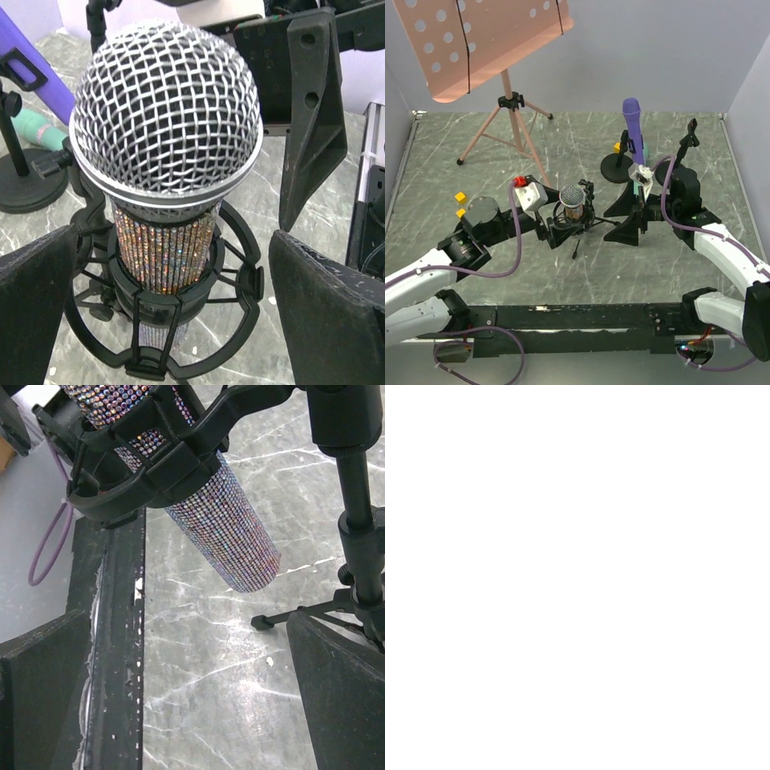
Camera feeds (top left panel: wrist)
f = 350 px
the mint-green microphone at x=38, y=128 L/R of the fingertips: left
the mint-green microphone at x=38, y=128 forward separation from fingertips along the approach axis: 319 mm
